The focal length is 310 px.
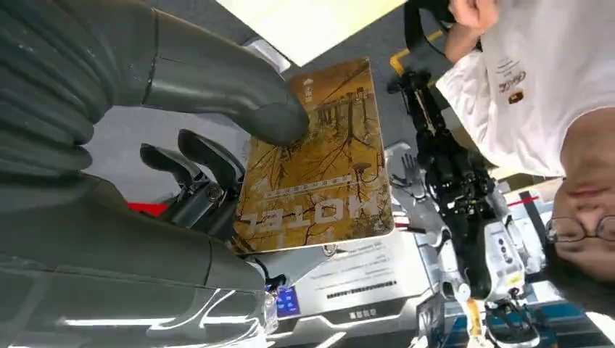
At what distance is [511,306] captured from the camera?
5.407ft

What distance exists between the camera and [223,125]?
2.210m

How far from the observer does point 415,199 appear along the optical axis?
5.837ft
